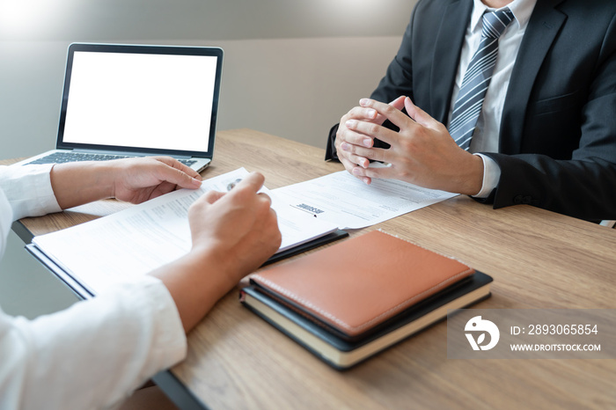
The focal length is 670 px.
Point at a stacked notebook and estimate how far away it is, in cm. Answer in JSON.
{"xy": [362, 296], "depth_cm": 59.3}
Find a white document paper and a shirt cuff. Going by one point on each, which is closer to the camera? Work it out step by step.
White document paper: pixel (154, 237), depth ≈ 74.0 cm
Shirt cuff: pixel (488, 176), depth ≈ 87.4 cm
Depths: 74.0 < 87.4
Closer to the camera: white document paper
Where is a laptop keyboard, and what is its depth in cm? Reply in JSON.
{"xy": [86, 157], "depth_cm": 100.8}
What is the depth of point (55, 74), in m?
1.383
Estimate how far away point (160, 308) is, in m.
0.584
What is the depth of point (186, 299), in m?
0.604
